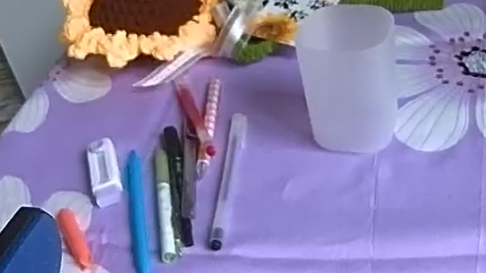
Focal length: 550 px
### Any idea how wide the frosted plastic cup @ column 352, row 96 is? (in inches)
My estimate is 2.7 in.

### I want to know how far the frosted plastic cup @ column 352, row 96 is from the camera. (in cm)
Approximately 39.0 cm.

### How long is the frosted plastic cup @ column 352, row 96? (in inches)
It's about 4.4 in long.

